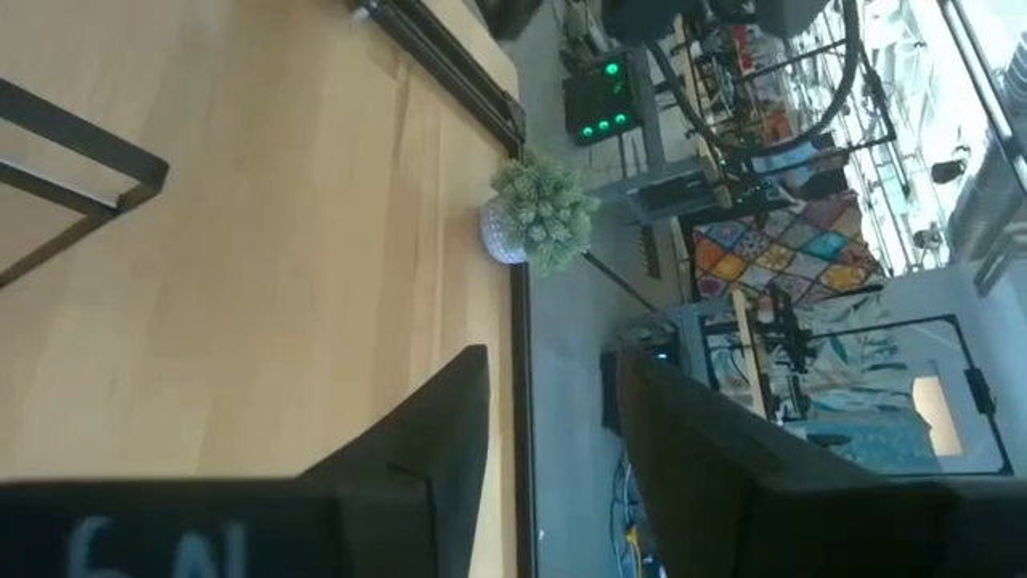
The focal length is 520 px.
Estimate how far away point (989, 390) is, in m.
3.056
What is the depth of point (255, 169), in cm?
41.7
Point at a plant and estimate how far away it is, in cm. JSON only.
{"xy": [548, 206], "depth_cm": 61.7}
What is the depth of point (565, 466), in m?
2.602
